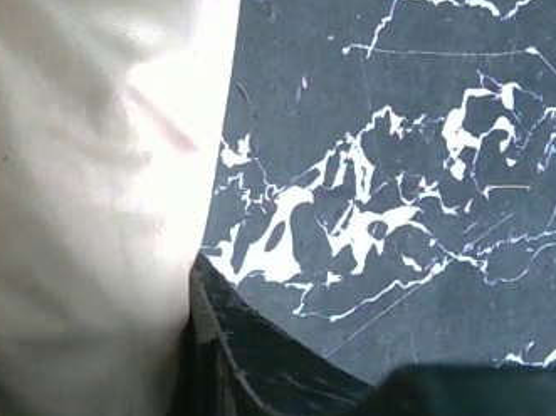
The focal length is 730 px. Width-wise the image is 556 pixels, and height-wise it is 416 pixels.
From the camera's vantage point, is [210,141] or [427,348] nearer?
[210,141]

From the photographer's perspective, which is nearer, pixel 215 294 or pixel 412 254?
pixel 215 294

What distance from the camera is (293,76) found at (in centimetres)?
19.9

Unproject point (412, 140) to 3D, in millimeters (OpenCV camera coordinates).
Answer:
(40, -21, 239)

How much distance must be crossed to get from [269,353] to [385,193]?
0.149 m

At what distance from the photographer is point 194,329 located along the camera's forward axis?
4.35 inches

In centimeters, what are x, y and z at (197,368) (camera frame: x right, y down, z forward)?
(-1.2, 2.3, 10.6)

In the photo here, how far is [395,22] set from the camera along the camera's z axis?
22.3 centimetres

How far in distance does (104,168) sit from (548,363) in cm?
29.0

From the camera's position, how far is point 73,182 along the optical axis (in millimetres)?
93

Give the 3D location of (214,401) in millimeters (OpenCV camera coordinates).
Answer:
(-8, 24, 93)

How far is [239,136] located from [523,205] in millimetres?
141

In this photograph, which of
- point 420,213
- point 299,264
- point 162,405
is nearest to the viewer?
point 162,405

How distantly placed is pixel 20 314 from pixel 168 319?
2.2 cm

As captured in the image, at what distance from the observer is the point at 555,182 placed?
303 mm

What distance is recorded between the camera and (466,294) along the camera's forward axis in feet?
0.910

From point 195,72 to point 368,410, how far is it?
2.84 inches

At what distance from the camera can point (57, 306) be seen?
9.4 centimetres

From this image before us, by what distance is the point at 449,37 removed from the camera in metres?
0.241

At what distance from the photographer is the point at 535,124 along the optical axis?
0.285 m

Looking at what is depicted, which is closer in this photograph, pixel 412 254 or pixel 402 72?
pixel 402 72

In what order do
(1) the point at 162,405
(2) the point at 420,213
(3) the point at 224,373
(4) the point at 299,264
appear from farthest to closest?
(2) the point at 420,213
(4) the point at 299,264
(1) the point at 162,405
(3) the point at 224,373

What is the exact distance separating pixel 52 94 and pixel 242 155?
0.103 metres
